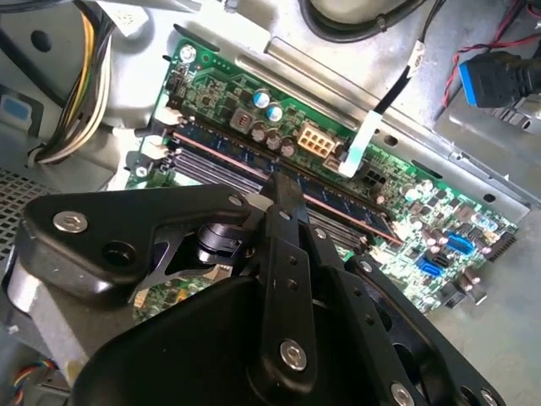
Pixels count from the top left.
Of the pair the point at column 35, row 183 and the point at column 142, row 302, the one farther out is the point at column 142, row 302.
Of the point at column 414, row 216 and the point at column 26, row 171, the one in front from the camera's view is the point at column 26, row 171.
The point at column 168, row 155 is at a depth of 18.5 centimetres.
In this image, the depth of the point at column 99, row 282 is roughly 6.3 centimetres.
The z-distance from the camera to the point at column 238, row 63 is 17.6 centimetres.
